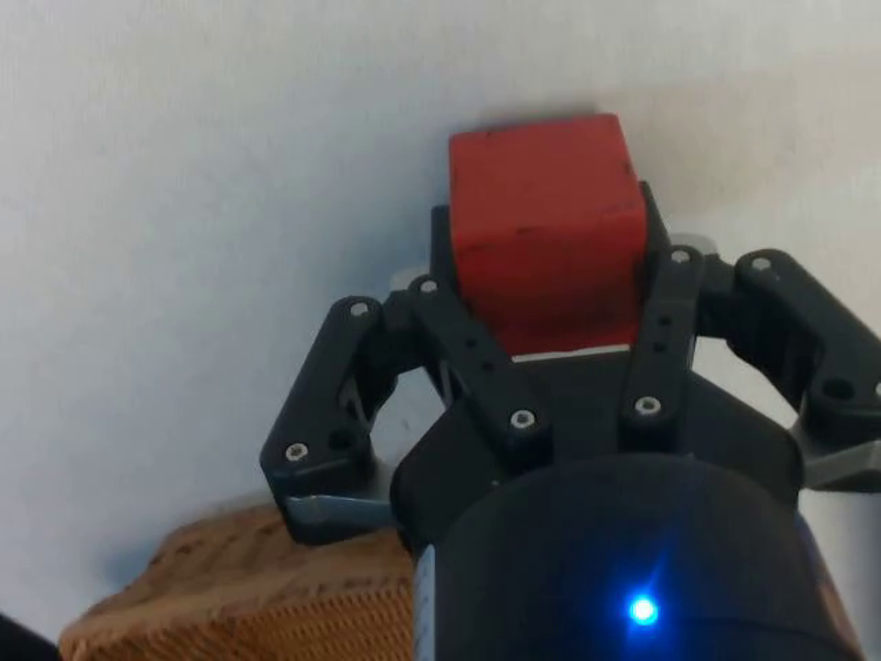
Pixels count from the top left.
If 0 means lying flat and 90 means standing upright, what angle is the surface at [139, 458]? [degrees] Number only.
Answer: 0
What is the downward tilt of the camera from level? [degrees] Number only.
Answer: 45
